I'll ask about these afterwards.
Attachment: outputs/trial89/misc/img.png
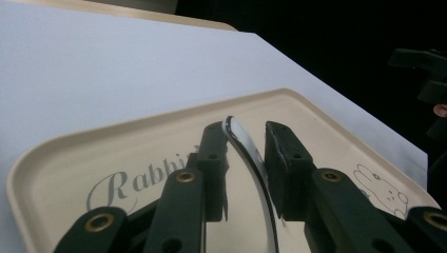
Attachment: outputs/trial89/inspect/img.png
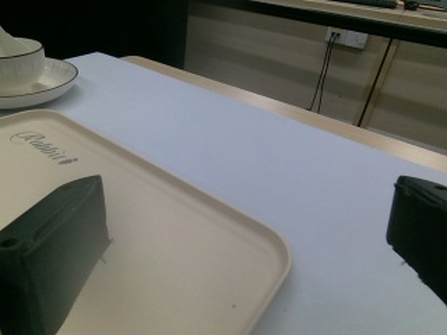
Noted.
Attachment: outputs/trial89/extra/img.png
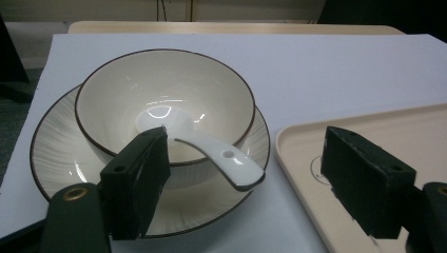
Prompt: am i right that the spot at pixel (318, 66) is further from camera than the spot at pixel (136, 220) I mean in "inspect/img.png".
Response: Yes

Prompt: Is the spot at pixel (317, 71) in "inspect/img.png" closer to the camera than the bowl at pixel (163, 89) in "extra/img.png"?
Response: No

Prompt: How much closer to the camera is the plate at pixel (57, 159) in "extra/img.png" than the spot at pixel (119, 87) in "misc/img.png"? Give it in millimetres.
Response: 67mm

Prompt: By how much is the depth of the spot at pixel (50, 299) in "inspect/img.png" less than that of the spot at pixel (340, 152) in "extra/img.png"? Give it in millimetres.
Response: 26mm

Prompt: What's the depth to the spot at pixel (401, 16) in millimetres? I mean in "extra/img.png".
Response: 1170mm

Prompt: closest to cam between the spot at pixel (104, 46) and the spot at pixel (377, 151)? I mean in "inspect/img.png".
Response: The spot at pixel (377, 151)

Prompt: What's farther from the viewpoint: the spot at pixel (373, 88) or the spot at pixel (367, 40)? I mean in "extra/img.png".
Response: The spot at pixel (367, 40)

